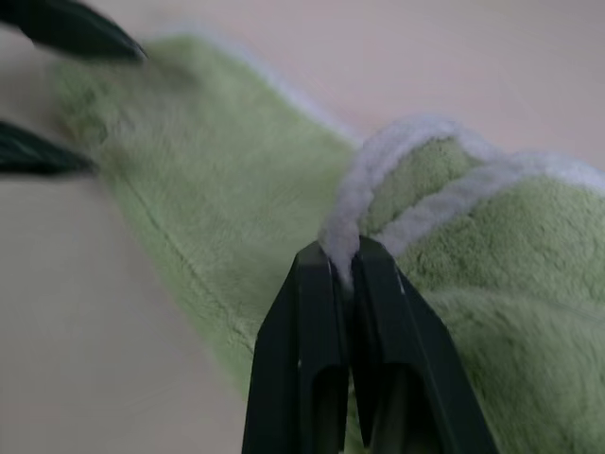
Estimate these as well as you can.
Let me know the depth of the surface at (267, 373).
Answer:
~6.1 centimeters
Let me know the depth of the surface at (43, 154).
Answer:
~13.4 centimeters
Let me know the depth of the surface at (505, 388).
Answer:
~7.2 centimeters
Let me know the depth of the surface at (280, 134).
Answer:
~19.8 centimeters
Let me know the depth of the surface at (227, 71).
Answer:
~22.5 centimeters
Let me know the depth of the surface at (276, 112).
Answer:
~20.7 centimeters
